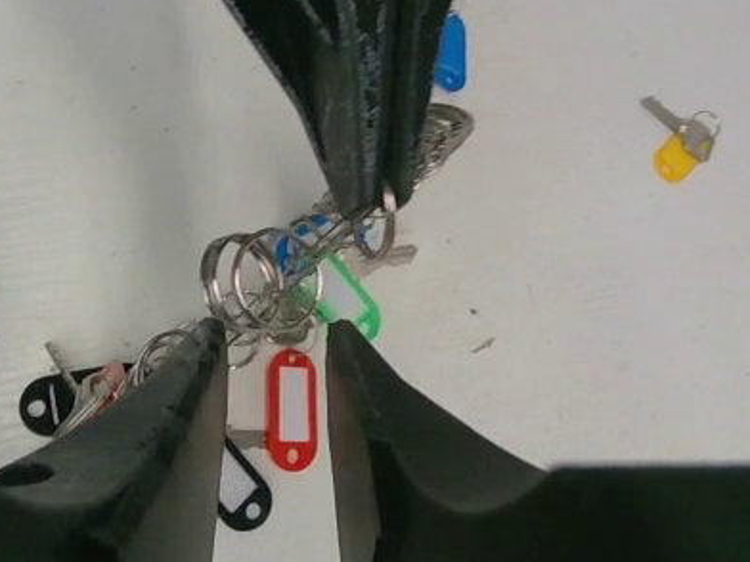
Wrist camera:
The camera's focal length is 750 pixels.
Q1. From the camera's view, would pushing the red tag at pixel (291, 432) on its left side make it slide toward the yellow-tagged key at pixel (691, 140)?
A. yes B. no
A1. A.

Q2. In the camera view, does sliding the yellow-tagged key at pixel (691, 140) toward the red tag at pixel (291, 432) mean moving it right or left?
A. right B. left
A2. B.

